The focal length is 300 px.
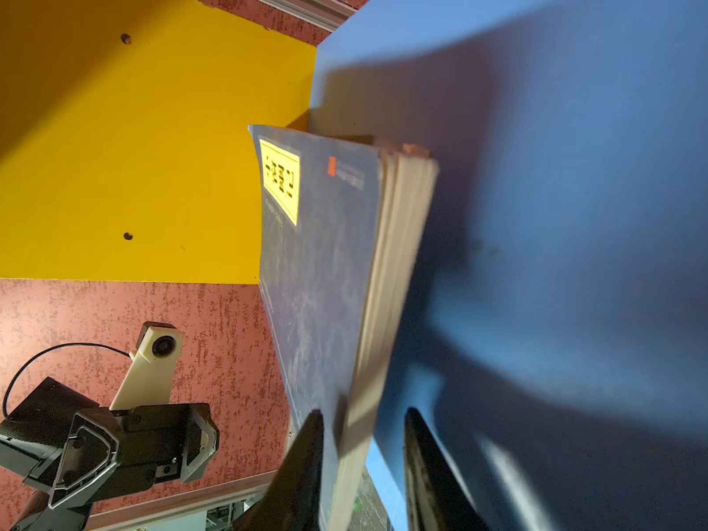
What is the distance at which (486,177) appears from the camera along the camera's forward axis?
83 mm

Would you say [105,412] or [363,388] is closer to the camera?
[363,388]

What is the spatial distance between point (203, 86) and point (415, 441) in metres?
0.26

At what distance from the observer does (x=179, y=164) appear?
9.30 inches

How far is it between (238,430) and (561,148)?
2.828 feet

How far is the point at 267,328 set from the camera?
27.35 inches

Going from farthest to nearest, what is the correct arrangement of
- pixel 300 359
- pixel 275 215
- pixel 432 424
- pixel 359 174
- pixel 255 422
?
pixel 255 422, pixel 275 215, pixel 300 359, pixel 432 424, pixel 359 174

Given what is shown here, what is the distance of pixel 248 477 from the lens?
2.644ft

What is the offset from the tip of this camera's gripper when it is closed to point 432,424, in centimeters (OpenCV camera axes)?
(2.6, 0.3, 0.8)

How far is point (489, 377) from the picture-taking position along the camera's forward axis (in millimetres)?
82

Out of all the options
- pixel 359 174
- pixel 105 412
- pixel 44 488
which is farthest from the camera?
pixel 44 488

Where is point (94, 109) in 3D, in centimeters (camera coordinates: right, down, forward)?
(-18.0, -10.1, 20.6)

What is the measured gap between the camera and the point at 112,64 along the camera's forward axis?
0.20m

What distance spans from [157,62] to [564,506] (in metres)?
0.30

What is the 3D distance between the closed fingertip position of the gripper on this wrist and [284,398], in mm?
751

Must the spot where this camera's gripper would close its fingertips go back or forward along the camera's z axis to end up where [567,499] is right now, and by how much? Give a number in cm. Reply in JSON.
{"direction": "back", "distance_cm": 3.2}

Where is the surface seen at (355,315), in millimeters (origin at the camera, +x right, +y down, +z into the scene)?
(0, 12, 76)

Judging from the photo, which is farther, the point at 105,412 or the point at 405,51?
the point at 105,412

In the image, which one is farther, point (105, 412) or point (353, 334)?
point (105, 412)

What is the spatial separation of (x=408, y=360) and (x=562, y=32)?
101mm

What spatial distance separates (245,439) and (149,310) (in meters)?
0.39

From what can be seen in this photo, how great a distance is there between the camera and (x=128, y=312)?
56.9 cm

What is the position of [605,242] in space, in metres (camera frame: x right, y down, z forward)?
(0.049, -0.004, 0.057)

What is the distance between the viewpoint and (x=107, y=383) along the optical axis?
1.953ft

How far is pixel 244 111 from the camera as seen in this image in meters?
0.24

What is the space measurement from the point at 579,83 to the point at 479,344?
63 mm

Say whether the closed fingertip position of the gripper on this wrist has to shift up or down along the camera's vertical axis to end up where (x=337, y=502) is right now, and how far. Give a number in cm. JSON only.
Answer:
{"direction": "down", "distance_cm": 2.1}
